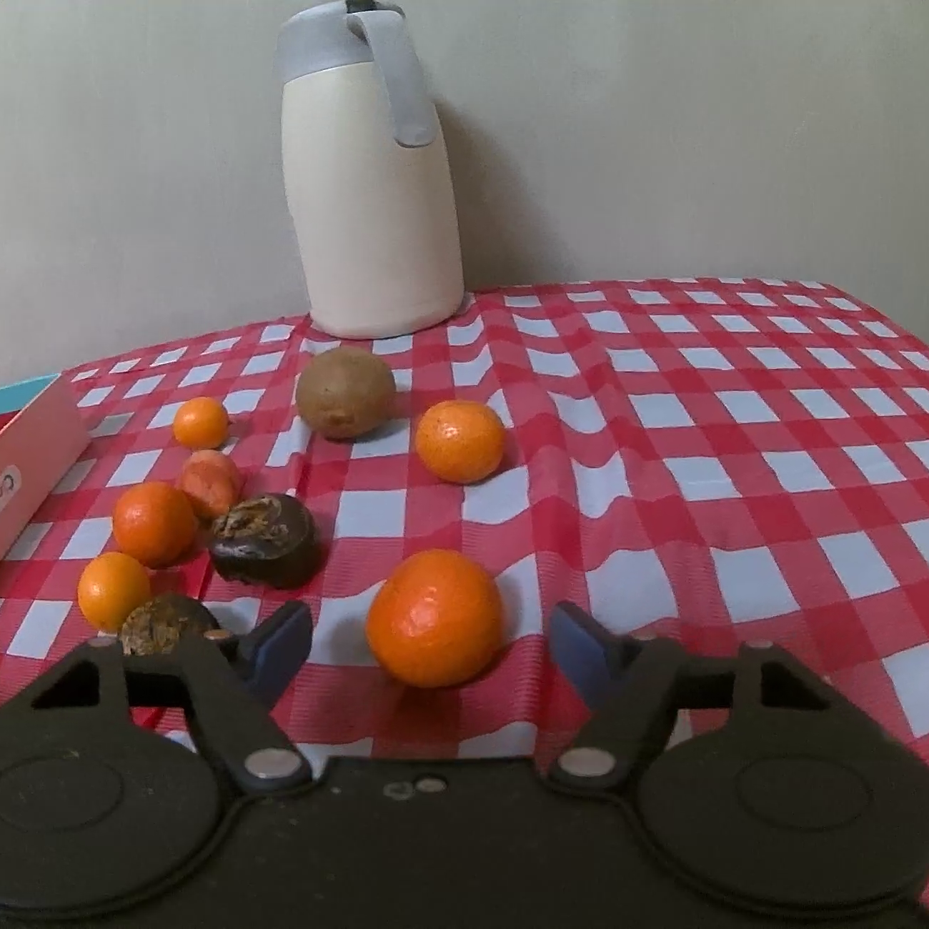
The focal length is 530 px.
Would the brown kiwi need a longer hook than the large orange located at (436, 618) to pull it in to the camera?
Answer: yes
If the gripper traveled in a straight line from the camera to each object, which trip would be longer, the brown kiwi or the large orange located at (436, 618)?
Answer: the brown kiwi
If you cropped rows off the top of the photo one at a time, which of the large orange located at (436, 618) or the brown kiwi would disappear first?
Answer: the brown kiwi
